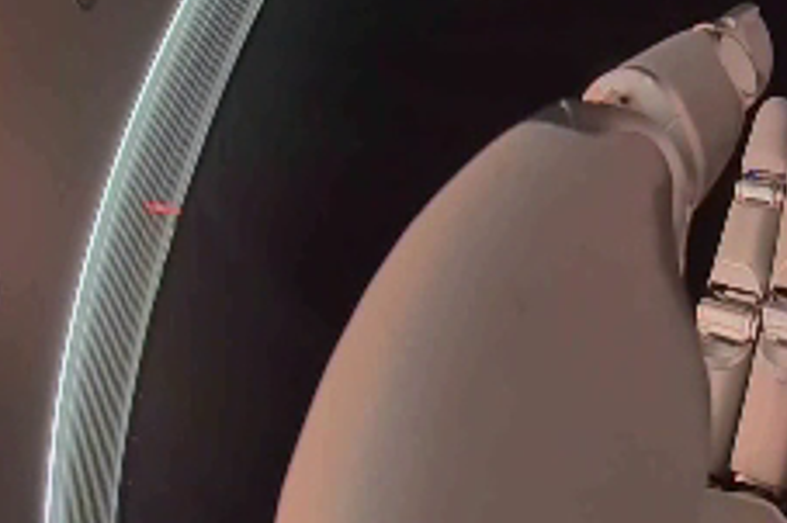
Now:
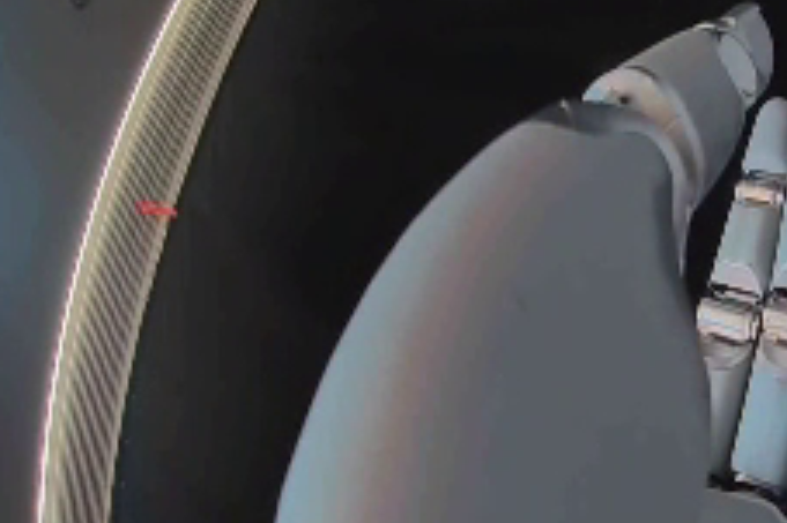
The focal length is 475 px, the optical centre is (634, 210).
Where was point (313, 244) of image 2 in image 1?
[318, 244]
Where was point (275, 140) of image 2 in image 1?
[280, 140]
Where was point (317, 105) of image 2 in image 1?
[322, 105]
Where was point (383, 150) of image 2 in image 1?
[387, 151]
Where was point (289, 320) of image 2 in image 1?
[294, 321]
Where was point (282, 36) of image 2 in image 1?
[287, 36]
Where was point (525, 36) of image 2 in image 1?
[530, 36]
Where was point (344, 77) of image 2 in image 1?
[349, 78]
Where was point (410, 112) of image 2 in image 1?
[415, 113]
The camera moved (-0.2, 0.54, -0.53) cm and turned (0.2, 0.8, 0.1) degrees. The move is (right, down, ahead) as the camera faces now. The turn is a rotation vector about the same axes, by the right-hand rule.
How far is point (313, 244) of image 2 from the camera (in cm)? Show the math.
Match in image 1: (318, 244)
Lens distortion: too large to triangulate
Depth ≈ 79.6 cm
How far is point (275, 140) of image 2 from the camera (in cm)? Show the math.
Match in image 1: (280, 140)
Lens distortion: too large to triangulate
Depth ≈ 92.2 cm
